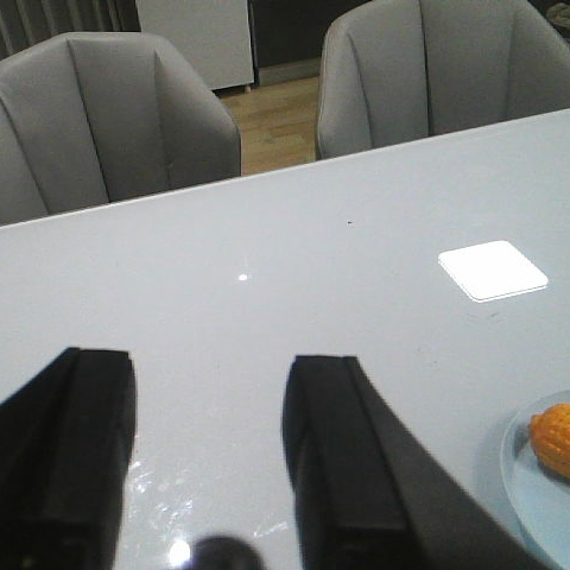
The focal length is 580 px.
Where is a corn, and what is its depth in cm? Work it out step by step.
Pixel: (559, 430)
Endpoints: (561, 404), (561, 474)
Size in the image = 474 - 404 = 70 px
Actual size ~ 4.9 cm
Depth = focal length * actual size / size in the image = 580 * 4.9 / 70 = 40.6 cm
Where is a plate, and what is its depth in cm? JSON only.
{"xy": [551, 505], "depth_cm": 40.8}
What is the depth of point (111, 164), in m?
1.154
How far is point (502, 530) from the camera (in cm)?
7.0
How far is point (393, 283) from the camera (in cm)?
63.7
